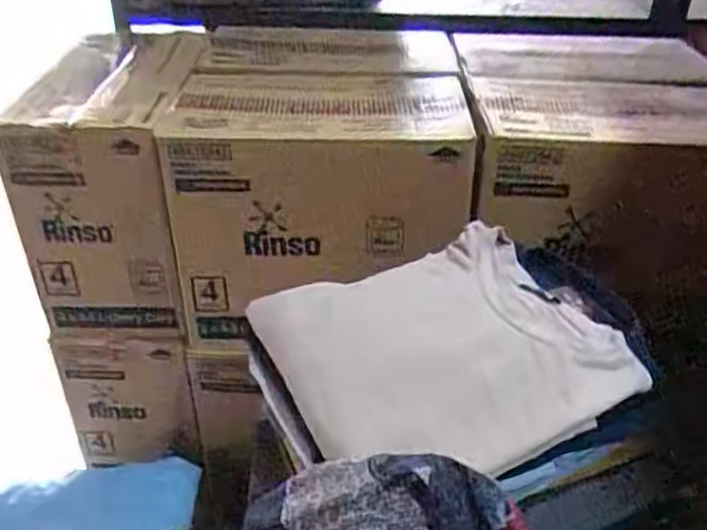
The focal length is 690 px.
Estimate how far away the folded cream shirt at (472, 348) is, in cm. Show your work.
Opposite edges: (313, 443), (621, 332)
Actual size ≈ 30.9 cm
Size in the image = √((621 - 313)² + (443 - 332)²) = 327 px
Depth = focal length · actual size / size in the image = 690 · 30.9 / 327 = 65.2 cm
